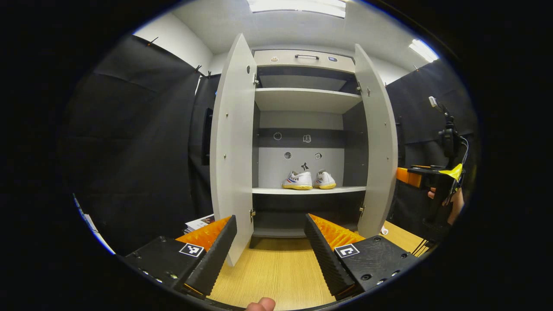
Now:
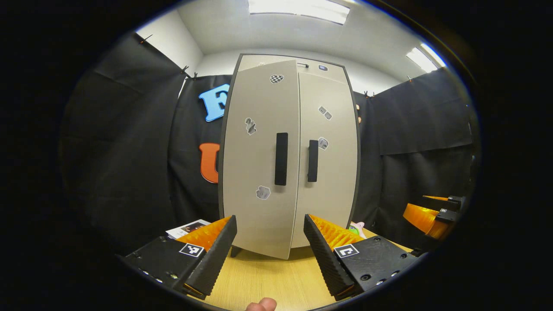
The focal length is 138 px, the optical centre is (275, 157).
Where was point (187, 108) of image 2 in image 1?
[204, 105]
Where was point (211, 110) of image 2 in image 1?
hidden
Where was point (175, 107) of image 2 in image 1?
[192, 105]
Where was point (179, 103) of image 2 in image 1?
[196, 100]
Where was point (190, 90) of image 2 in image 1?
[205, 87]
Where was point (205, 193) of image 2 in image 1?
hidden
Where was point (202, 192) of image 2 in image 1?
hidden
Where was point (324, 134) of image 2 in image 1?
moved
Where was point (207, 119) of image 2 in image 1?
hidden
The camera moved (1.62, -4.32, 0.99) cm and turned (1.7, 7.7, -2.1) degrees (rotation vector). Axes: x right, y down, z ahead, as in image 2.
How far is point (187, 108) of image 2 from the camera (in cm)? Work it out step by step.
Same point in image 1: (204, 105)
Lens distortion: too large to triangulate
Estimated depth ≈ 101.4 cm
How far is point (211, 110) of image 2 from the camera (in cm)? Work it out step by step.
Same point in image 1: hidden, so can't triangulate
Estimated depth ≈ 108.7 cm
